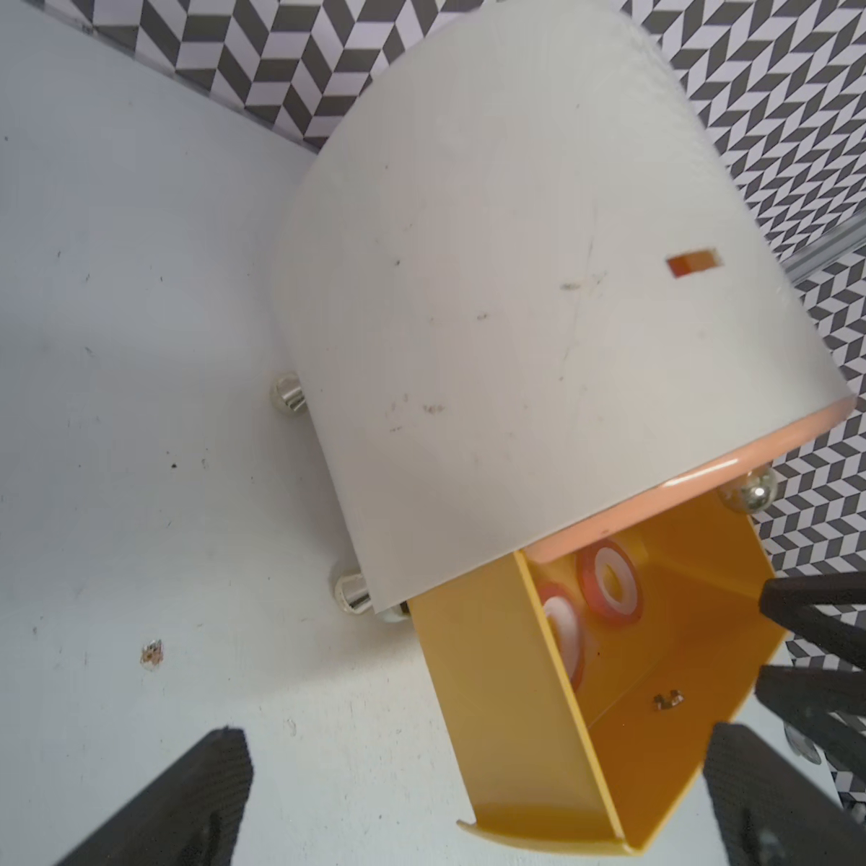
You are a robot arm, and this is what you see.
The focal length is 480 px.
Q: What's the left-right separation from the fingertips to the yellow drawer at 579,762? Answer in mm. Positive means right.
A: +44
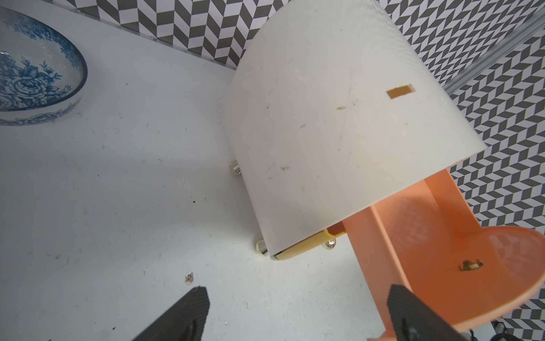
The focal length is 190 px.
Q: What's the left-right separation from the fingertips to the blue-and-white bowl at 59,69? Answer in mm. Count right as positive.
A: -267
